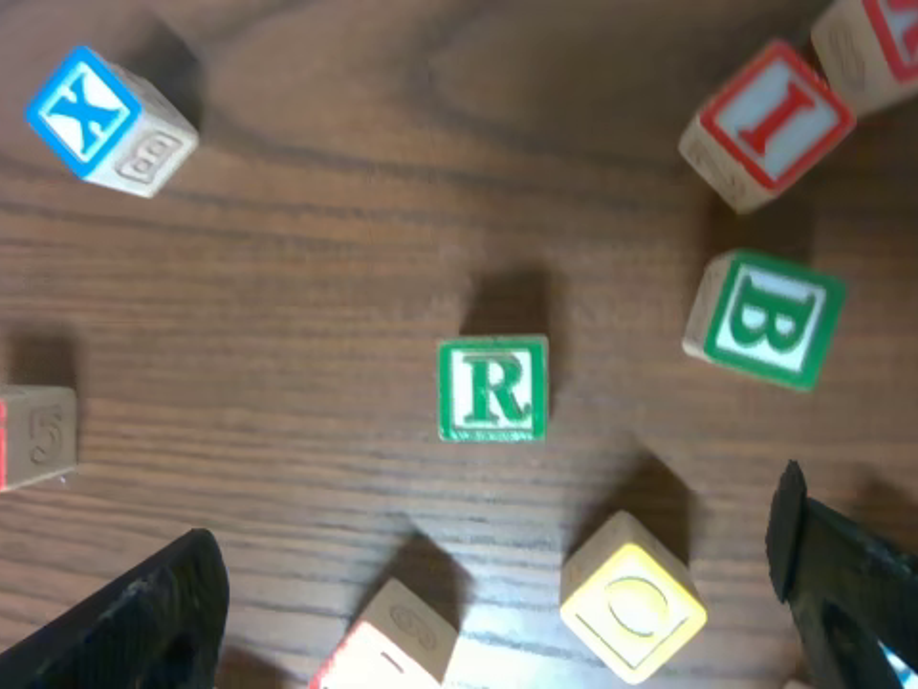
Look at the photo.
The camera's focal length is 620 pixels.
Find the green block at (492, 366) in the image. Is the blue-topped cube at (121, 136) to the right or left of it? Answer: Left.
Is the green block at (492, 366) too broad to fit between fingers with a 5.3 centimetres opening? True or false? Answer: False.
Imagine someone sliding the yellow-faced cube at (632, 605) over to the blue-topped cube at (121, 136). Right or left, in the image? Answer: Left.
